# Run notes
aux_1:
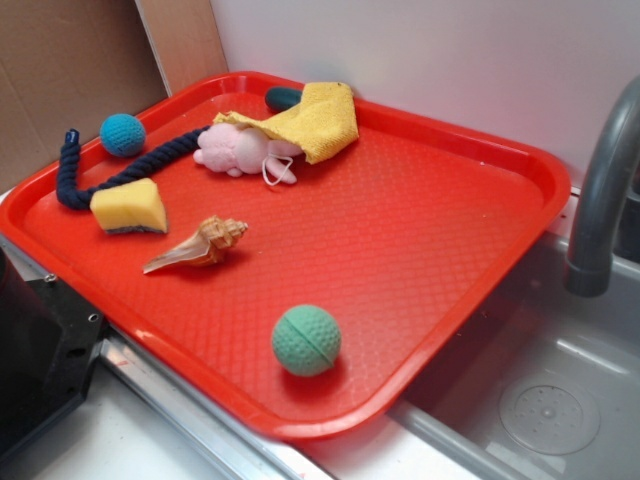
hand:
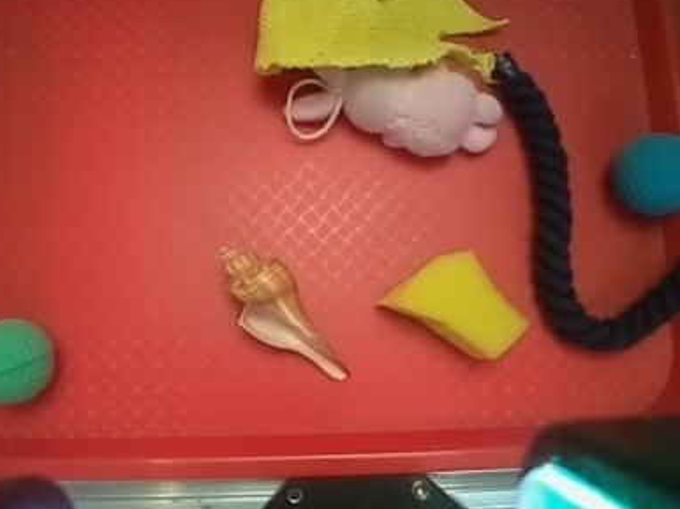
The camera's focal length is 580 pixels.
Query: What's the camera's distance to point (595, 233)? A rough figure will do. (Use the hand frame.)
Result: 31 cm
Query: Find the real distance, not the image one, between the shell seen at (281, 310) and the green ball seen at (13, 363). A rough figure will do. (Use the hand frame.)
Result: 12 cm
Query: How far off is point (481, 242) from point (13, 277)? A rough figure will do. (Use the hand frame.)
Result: 24 cm
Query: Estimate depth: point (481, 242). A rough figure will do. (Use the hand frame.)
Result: 31 cm
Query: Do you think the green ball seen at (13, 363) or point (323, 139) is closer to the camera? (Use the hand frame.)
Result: The green ball seen at (13, 363)
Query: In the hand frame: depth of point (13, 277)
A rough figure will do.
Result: 29 cm
